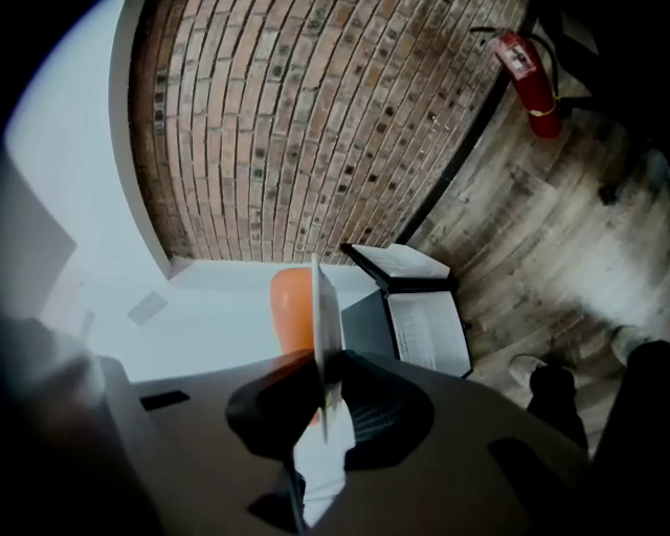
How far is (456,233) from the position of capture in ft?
2.17

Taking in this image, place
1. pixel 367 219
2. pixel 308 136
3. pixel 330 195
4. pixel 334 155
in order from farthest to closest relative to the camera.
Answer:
pixel 367 219, pixel 330 195, pixel 334 155, pixel 308 136

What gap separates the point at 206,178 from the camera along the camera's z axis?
45.4 centimetres

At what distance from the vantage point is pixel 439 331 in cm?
55.2

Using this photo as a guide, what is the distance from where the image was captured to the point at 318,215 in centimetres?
71.3

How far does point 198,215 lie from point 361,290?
964 mm

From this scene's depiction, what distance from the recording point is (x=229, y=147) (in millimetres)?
405

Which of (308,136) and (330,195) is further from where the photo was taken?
(330,195)

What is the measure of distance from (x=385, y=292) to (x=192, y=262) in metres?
0.99

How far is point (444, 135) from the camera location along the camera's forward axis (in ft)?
1.61

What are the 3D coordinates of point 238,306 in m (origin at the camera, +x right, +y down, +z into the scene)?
(-0.503, 0.196, 0.719)

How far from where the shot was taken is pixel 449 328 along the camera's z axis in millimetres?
567

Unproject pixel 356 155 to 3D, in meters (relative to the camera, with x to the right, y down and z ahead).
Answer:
(0.077, -0.437, 0.534)

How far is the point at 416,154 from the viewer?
0.56m

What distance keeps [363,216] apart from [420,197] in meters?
0.33

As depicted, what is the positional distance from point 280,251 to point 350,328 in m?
0.54

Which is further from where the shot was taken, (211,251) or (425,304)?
(211,251)

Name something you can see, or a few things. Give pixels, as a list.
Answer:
- orange food (290, 304)
- plate (319, 314)
